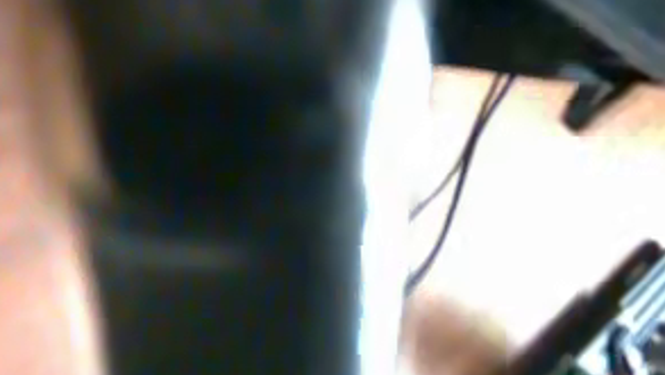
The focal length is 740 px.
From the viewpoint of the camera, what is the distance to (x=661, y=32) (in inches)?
5.59

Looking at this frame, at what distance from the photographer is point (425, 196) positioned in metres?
0.445

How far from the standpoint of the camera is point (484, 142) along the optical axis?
0.473m

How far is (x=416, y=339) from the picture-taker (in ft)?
1.531

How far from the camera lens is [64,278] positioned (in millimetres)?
297

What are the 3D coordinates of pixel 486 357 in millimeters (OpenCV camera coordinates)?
(106, 118, 526)

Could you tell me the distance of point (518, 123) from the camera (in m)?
0.495

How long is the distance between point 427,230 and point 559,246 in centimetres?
15.8

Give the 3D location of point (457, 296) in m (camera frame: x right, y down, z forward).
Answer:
(0.080, 0.070, 0.488)

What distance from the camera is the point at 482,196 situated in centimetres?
48.4

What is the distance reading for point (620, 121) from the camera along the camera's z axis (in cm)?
58.9

